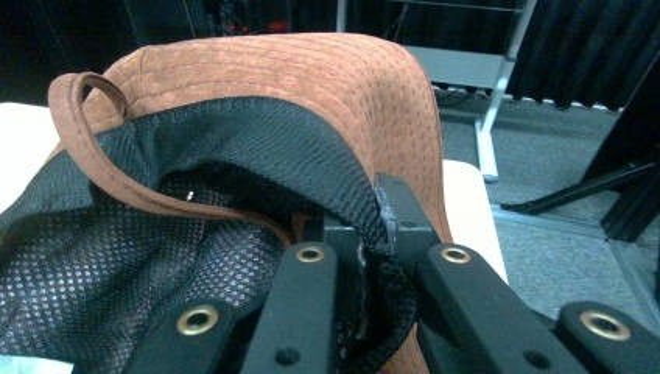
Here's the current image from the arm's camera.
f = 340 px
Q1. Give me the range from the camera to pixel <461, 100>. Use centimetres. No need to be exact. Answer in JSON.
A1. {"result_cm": 198}

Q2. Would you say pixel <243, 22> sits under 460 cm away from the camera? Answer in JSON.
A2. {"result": true}

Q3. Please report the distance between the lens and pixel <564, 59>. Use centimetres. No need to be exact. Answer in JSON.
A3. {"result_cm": 186}

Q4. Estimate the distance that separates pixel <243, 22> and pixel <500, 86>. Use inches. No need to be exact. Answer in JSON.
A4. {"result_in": 54}

